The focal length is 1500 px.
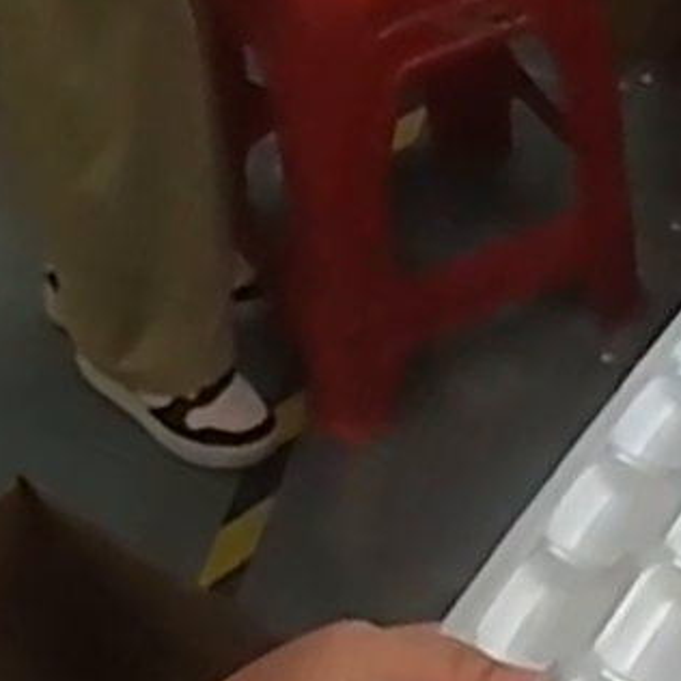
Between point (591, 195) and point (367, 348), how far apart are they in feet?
0.871

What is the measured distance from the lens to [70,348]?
1.590m

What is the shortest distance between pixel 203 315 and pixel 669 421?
1041mm

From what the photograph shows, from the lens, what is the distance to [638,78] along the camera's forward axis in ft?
5.918

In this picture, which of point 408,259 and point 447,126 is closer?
point 408,259

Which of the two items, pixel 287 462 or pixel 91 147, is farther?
pixel 287 462

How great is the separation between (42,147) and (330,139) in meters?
0.252

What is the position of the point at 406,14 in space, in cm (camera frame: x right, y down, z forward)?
(5.6, -27.1, 127.6)

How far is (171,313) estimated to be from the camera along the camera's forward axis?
4.860 ft

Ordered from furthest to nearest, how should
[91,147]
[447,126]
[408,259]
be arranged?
[447,126]
[408,259]
[91,147]

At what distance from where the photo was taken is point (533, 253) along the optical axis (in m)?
1.464

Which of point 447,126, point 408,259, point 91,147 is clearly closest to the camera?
point 91,147

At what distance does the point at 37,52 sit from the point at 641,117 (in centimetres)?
89.0

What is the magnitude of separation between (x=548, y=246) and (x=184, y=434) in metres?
0.406

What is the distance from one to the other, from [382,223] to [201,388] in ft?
0.884

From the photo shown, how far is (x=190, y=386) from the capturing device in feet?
4.980

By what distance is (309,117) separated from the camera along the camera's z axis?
134.0 cm

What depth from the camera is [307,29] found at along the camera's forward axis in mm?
1314

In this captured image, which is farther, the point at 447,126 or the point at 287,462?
the point at 447,126

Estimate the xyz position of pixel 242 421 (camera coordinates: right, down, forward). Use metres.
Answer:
(-0.097, 0.081, 1.511)

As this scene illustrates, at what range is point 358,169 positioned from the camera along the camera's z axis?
4.459 ft

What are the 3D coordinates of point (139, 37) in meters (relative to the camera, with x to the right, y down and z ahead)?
(-0.163, -0.247, 1.275)

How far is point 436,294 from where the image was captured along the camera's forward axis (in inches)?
57.93
